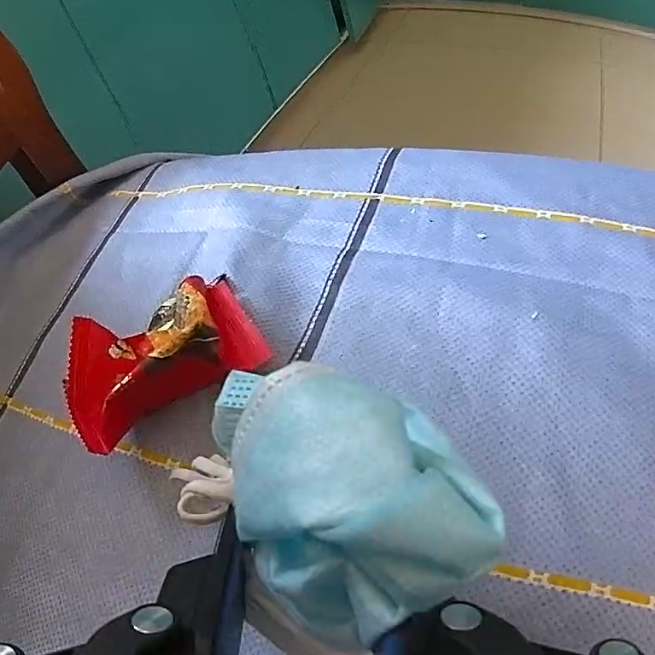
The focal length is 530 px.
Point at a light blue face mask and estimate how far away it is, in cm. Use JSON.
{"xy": [360, 512], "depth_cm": 7.9}
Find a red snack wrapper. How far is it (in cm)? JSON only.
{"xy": [199, 336], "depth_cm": 20.1}
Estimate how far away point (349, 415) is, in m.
0.09
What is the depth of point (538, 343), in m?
0.18
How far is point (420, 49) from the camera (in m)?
1.14
